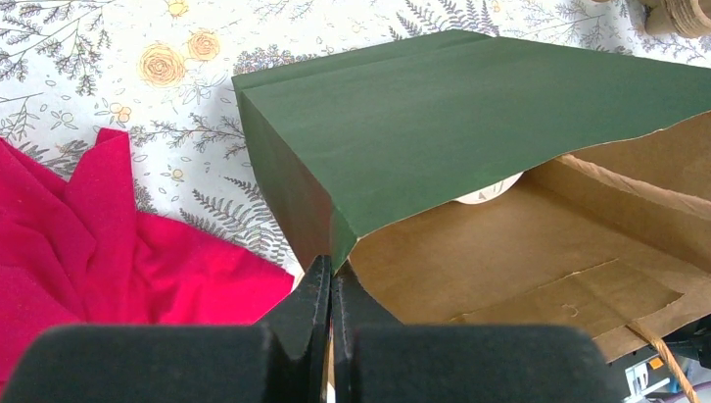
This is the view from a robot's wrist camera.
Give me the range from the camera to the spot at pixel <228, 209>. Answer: 14.5 inches
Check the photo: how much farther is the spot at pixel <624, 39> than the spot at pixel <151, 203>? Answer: 7.6 inches
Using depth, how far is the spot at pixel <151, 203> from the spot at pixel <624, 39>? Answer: 22.9 inches
